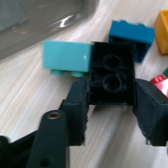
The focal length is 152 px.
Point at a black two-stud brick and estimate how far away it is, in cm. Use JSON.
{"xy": [111, 70], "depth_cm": 9.5}
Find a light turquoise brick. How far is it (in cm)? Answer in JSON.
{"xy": [66, 57], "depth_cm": 10.3}
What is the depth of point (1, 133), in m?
0.11
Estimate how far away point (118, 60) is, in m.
0.09
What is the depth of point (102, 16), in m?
0.15
